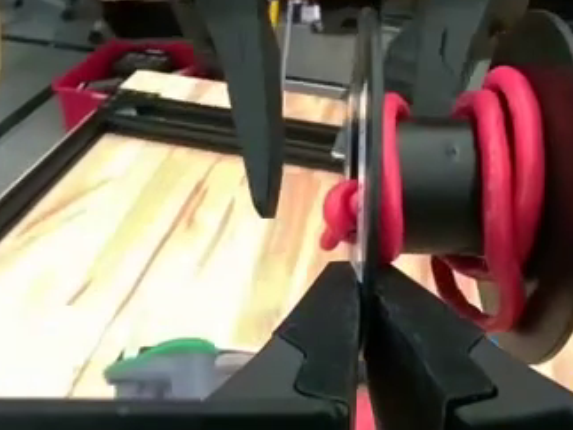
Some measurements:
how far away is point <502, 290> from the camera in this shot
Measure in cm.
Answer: That's 12.2 cm.
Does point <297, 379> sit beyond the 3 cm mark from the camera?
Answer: Yes
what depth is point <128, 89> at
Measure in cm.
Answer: 75.1 cm, roughly.
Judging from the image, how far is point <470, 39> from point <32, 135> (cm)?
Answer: About 235.4 cm, straight-line.
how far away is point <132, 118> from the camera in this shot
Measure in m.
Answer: I'd estimate 0.703 m.
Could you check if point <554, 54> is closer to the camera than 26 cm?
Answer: Yes
